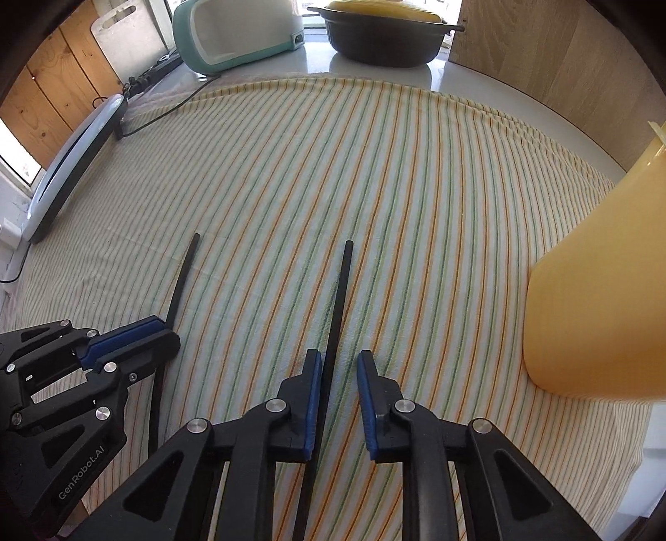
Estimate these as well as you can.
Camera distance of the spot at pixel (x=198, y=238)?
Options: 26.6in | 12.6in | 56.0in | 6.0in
6.0in

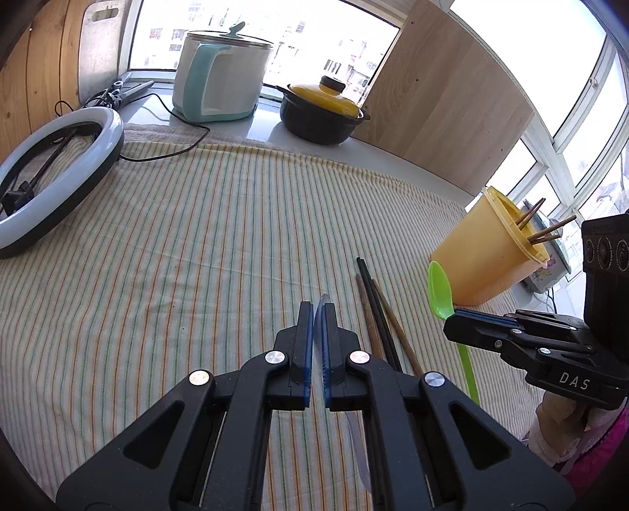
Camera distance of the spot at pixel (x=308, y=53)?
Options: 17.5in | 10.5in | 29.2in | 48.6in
17.5in

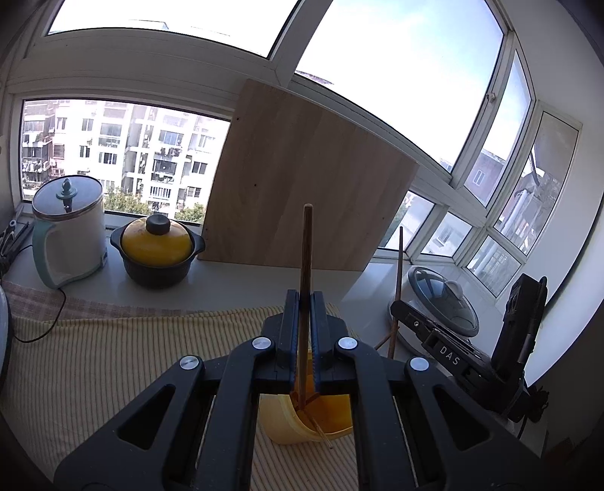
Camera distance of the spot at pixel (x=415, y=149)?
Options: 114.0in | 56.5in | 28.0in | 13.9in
28.0in

